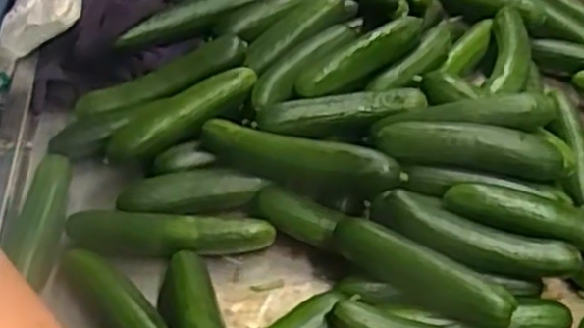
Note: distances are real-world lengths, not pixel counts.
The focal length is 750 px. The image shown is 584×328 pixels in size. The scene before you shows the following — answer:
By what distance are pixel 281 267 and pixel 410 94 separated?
0.565 feet

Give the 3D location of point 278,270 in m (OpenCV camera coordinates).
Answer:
(-0.010, 0.079, 0.556)

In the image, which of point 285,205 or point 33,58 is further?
point 33,58

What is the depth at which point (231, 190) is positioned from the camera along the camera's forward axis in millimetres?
570

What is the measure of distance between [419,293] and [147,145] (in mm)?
239

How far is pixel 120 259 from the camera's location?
0.55 metres

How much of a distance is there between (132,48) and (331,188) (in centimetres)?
23.0

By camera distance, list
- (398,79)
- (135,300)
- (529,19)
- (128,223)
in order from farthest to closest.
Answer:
(529,19), (398,79), (128,223), (135,300)

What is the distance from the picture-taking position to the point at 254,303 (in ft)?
1.73

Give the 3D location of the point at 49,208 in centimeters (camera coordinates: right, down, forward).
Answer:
(-17.3, 3.2, 54.4)

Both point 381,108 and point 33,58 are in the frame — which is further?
point 33,58

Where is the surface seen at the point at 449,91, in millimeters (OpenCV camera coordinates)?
(126, -58, 591)

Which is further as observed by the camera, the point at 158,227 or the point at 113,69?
the point at 113,69

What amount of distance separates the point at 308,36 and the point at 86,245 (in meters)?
0.26

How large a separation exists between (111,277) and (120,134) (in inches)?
5.00

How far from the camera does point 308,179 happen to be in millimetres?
562

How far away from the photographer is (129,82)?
2.128ft

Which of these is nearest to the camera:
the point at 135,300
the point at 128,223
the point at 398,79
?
the point at 135,300

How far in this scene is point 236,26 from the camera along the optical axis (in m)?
0.68

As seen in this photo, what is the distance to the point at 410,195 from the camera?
20.26 inches

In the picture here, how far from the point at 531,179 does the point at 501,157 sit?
30mm

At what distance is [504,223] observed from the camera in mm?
521

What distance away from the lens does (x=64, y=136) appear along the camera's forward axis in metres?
0.61
